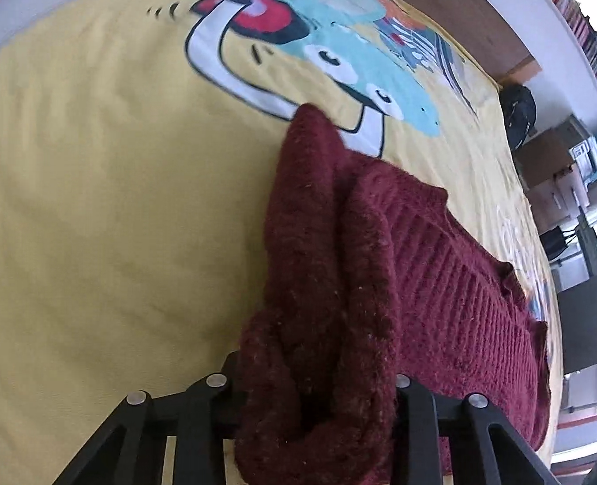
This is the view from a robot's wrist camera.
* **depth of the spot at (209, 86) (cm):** 22
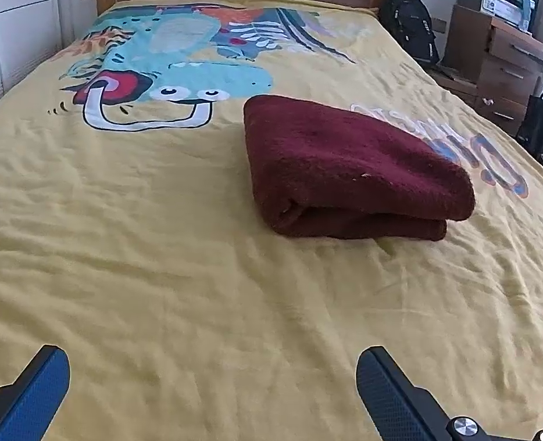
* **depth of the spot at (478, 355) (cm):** 30
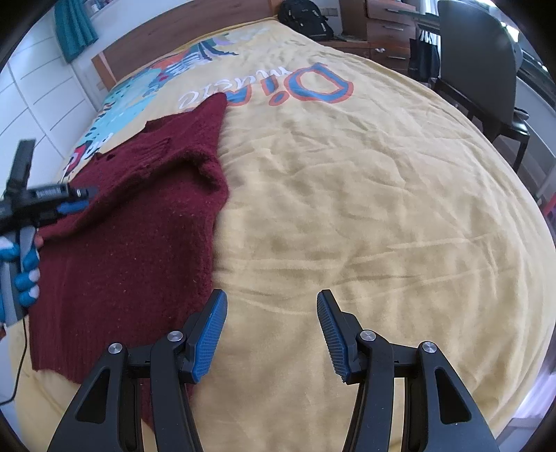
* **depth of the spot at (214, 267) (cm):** 17
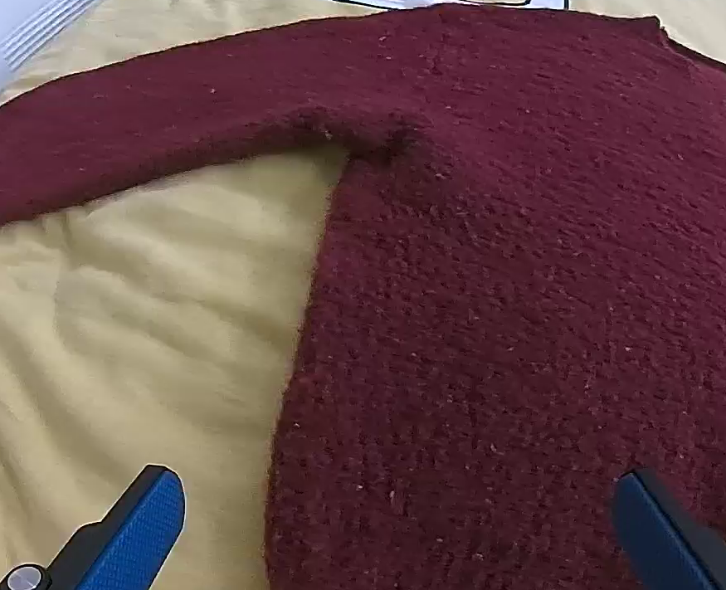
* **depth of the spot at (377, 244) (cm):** 20
